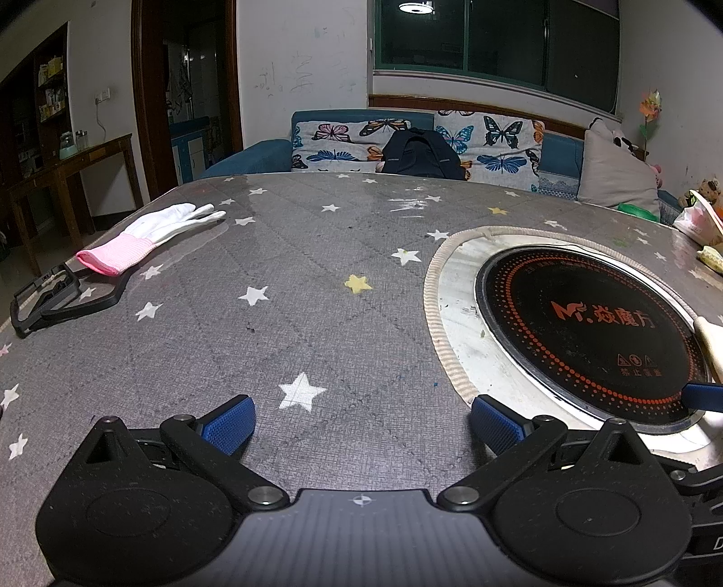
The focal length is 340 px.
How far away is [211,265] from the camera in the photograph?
240mm

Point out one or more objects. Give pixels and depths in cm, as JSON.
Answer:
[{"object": "pink cuff", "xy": [120, 252], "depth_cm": 24.6}, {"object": "grey star-printed table cover", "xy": [270, 316], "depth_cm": 19.0}]

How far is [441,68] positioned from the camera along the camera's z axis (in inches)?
76.80

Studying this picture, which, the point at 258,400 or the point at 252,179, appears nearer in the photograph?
the point at 258,400

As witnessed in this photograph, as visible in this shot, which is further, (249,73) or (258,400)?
(249,73)

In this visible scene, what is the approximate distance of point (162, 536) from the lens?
4.1cm

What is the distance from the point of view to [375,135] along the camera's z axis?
152.2cm

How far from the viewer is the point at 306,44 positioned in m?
1.42

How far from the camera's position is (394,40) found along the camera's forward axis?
1863mm

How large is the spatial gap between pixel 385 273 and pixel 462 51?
2647mm

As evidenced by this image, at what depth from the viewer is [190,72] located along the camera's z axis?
2.50 m

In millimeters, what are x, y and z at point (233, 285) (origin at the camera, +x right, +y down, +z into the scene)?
(-88, -22, 216)

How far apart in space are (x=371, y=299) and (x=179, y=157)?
311.7 cm

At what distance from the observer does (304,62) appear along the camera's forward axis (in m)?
1.50

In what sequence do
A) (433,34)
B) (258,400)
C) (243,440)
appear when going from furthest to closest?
(433,34) → (258,400) → (243,440)

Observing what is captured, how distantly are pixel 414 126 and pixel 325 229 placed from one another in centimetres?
156.7

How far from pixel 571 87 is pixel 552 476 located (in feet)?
9.99

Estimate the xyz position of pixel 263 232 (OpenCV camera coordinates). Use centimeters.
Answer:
(-9.1, -7.6, 28.6)
